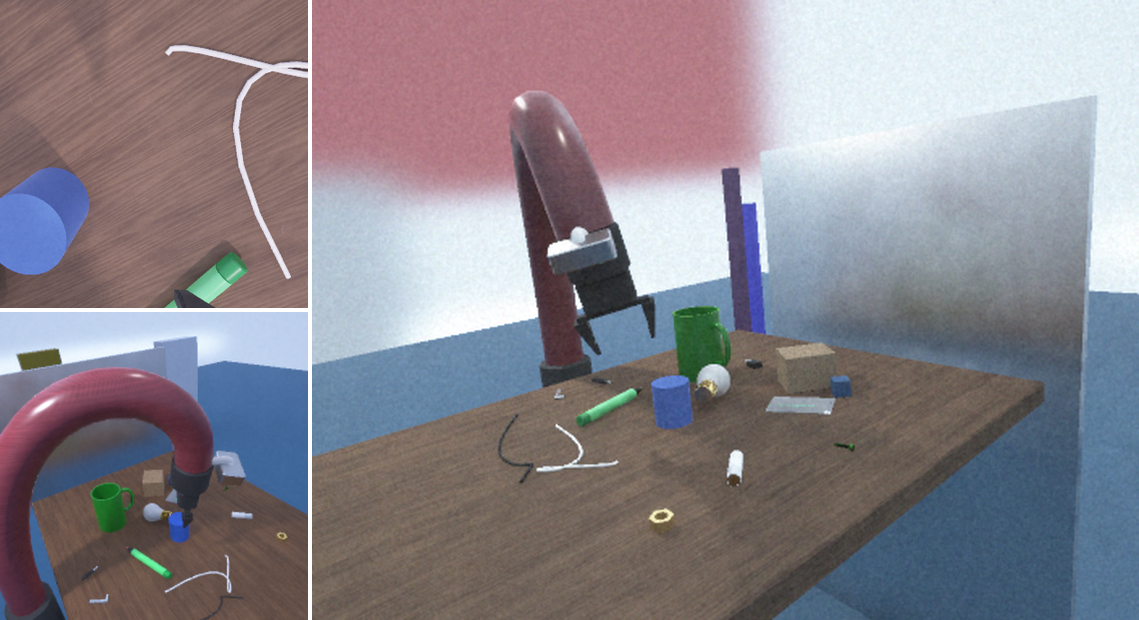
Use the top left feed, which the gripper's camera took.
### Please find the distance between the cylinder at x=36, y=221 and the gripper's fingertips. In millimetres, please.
70 millimetres.

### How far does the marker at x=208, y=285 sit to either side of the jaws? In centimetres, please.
Right by 7.3 centimetres.

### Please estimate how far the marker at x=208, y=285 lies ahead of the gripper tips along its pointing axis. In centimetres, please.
9.1 centimetres.

